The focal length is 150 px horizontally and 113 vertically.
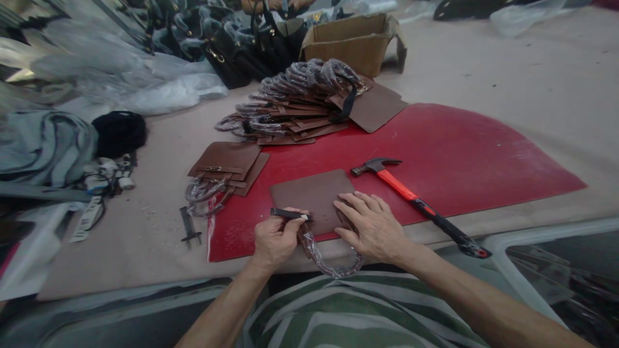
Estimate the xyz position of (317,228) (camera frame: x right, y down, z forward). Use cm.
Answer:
(2.9, 14.4, 30.6)

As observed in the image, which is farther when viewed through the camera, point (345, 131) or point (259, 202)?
point (345, 131)

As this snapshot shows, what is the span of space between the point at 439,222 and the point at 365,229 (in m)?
0.143

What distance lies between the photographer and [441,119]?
1.312ft

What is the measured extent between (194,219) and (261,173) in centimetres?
24.4

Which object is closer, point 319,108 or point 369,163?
point 369,163

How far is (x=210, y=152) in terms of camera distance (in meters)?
0.474

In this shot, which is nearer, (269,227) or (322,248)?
(269,227)

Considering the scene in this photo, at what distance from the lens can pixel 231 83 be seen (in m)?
0.660

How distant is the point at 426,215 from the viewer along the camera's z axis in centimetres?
29.0

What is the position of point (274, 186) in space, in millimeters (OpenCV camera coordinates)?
(-70, 40, 378)

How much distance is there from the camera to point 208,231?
13.82 inches

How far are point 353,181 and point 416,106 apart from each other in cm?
35.7

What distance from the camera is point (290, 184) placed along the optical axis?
1.225 ft

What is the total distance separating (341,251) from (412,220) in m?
0.162

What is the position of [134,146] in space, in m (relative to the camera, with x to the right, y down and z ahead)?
(-0.654, -0.143, 0.597)

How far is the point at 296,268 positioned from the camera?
0.303 meters

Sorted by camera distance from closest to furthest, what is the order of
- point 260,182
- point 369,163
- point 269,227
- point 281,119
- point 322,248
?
point 269,227 → point 322,248 → point 369,163 → point 260,182 → point 281,119

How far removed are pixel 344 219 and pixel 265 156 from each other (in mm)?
295

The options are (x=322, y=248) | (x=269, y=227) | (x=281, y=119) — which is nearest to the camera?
(x=269, y=227)

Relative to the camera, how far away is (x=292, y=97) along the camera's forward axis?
1.623ft

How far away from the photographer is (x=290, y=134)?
0.435 metres

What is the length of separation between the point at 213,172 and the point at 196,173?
2.38 inches
